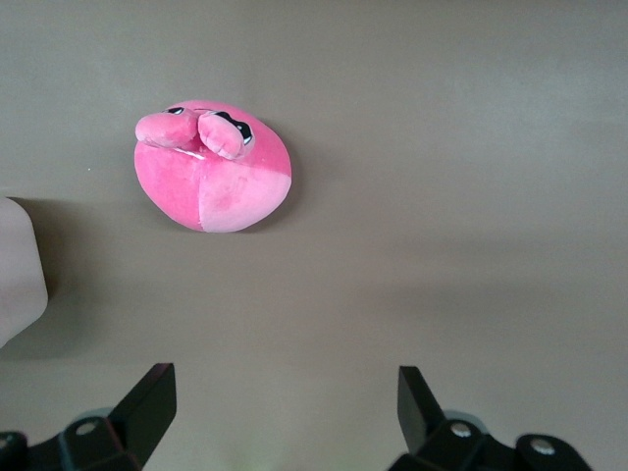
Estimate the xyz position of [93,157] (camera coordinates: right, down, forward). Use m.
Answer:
(-0.316, -0.113, 0.535)

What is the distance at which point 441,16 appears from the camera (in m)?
0.499

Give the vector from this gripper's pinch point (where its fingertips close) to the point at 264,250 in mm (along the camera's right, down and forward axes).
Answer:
(-67, -39, 404)

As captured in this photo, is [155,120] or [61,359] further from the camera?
[61,359]

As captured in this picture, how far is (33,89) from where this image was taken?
0.514m

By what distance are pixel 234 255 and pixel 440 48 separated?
0.409m

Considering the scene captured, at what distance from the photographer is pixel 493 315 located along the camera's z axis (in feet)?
1.947

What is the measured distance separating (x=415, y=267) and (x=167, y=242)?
374 mm

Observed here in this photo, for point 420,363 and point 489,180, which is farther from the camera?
point 420,363

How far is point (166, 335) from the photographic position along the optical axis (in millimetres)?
597

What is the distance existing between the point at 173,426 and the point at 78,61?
57.6cm

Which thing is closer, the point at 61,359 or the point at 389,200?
the point at 389,200

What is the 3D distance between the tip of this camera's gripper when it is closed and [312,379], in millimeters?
483

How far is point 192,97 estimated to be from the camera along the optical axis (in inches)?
20.41

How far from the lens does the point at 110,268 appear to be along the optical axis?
1.876 feet

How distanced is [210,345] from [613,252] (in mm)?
639

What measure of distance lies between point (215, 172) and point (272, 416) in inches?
17.07

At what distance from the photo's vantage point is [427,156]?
21.23 inches

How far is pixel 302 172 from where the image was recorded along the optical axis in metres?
0.543

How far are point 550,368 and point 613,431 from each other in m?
0.170

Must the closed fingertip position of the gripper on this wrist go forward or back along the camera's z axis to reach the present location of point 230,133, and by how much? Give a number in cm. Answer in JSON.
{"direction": "forward", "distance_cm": 19.5}

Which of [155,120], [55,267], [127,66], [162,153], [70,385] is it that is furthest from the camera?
[70,385]

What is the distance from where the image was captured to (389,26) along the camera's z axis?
501mm

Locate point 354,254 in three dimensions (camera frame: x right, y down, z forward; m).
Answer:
(0.057, 0.026, 0.570)

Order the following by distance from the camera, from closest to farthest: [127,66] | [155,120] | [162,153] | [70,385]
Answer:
[155,120], [162,153], [127,66], [70,385]

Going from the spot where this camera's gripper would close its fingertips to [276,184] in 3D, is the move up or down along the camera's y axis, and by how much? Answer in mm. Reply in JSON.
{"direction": "up", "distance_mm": 123}

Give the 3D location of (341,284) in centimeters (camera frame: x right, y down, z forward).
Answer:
(3.9, 7.2, 58.0)
